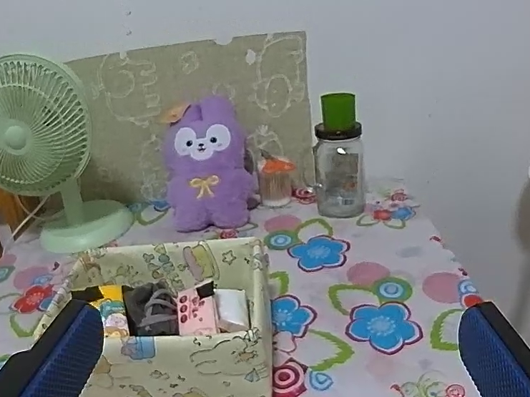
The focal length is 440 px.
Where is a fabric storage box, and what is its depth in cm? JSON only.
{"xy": [221, 373], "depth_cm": 32.1}
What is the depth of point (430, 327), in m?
0.427
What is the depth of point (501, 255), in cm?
89.4
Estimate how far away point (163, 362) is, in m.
0.314
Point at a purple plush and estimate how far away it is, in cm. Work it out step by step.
Location: (209, 183)
Endpoints: (167, 166), (244, 160)
Size in pixels = sqrt((244 - 167)^2 + (166 - 160)^2) = 77 px
Actual size ≈ 12.3 cm
Depth = focal length * actual size / size in pixels = 440 * 12.3 / 77 = 70.3 cm
